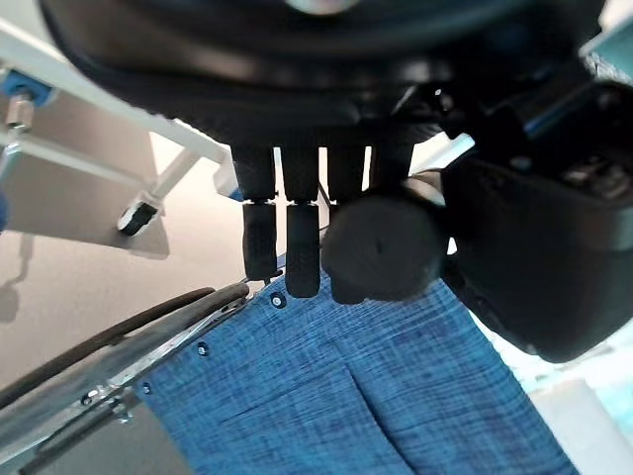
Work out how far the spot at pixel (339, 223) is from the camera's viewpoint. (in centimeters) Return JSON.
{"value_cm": 8}
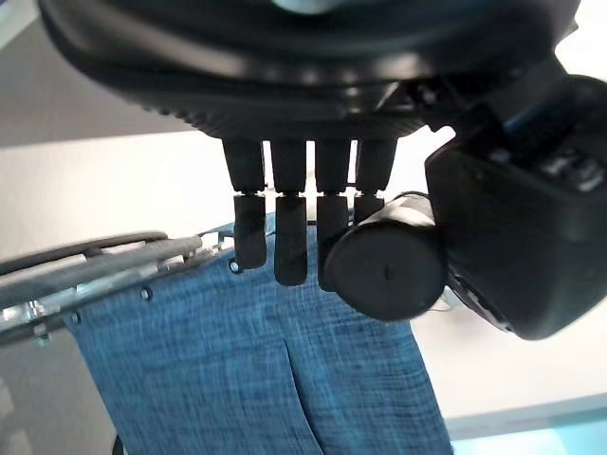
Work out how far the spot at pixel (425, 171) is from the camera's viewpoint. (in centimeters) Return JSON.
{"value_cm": 7}
